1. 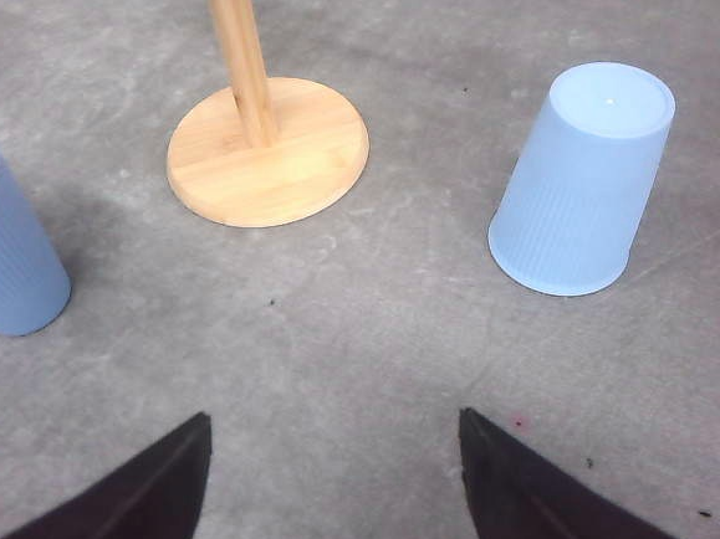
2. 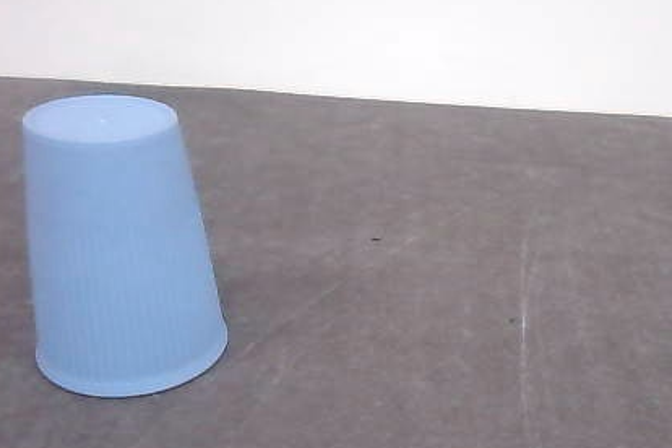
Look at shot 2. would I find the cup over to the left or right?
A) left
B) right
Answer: A
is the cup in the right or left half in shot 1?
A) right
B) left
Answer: A
